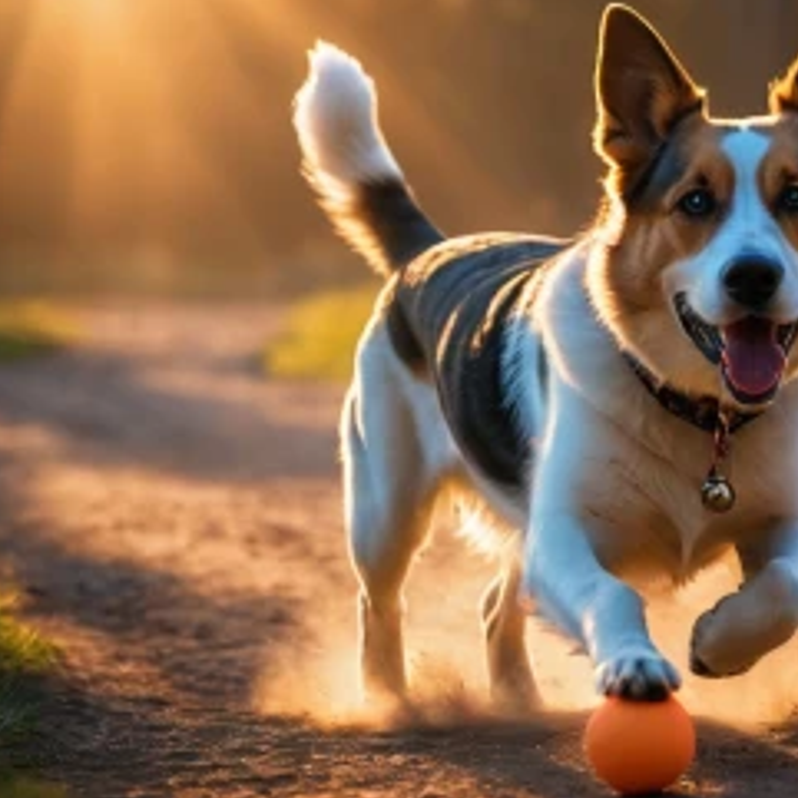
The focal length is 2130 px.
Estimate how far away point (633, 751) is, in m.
4.457
